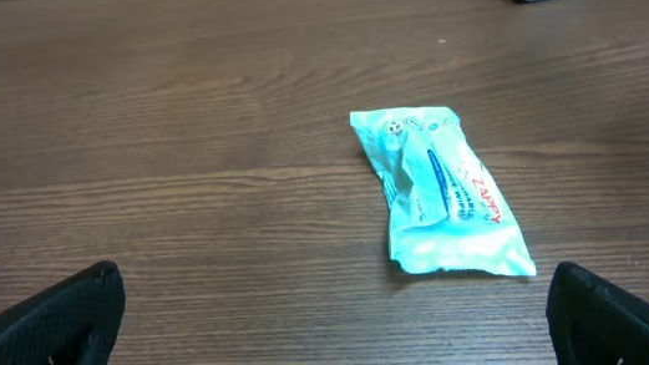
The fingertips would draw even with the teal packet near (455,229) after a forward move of 11.8 centimeters.
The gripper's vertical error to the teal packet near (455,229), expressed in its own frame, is 7.7 centimeters down.
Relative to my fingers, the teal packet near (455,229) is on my right.
